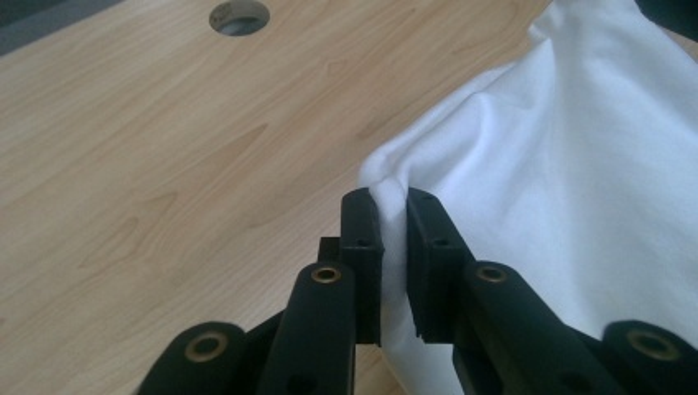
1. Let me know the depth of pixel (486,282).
approx. 68 millimetres
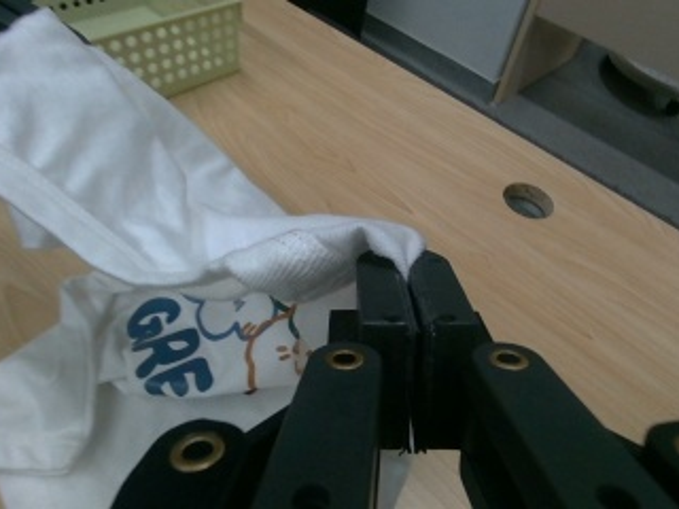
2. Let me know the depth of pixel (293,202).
approx. 405 millimetres
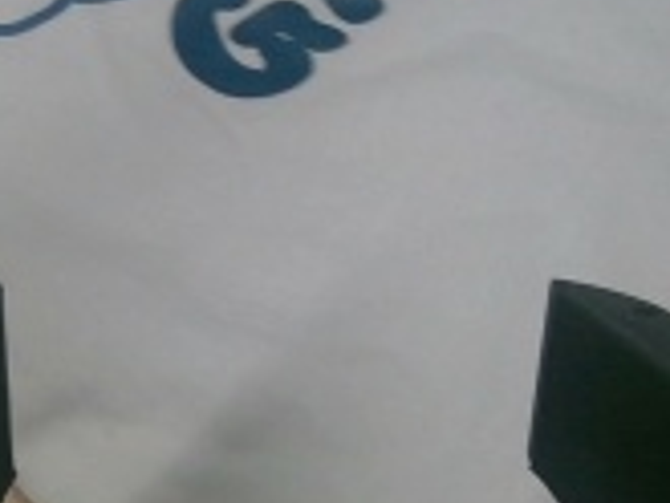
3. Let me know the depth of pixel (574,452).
approx. 96 millimetres
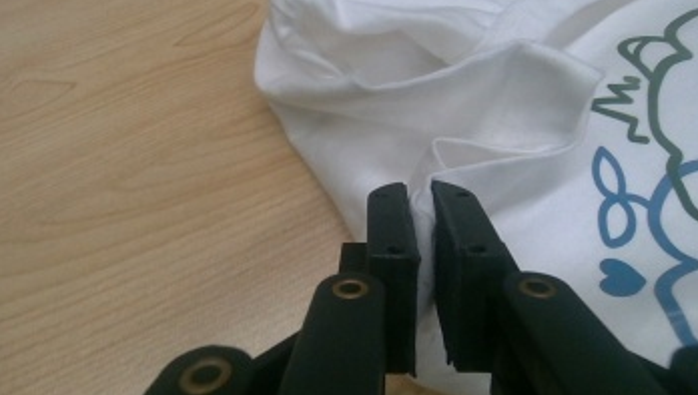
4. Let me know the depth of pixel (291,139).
approx. 145 millimetres
